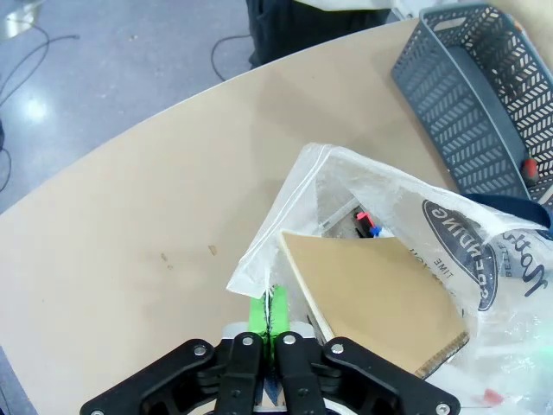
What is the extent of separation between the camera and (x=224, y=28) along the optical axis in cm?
144.9

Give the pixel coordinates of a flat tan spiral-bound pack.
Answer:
(371, 297)

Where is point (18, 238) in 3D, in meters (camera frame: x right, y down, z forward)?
(-0.346, 0.033, 0.332)

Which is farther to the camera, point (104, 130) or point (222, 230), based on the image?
point (104, 130)

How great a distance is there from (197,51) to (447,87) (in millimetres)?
1427

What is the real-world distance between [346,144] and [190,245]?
0.769ft

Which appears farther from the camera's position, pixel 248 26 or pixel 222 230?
pixel 248 26

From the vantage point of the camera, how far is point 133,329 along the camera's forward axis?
331 millimetres

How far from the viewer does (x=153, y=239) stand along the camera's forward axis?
0.35 m

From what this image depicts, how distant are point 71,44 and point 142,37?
48.3cm

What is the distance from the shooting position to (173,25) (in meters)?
1.43

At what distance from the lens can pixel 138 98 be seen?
4.435 feet

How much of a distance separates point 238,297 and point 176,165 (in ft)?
0.58

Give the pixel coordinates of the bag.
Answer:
(484, 259)

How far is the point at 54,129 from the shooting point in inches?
51.44

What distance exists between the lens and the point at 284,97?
399 mm

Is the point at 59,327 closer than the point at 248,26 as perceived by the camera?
Yes

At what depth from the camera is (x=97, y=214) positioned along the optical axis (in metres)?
0.35

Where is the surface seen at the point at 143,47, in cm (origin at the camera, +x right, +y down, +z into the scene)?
(-66.4, -88.0, 140.1)
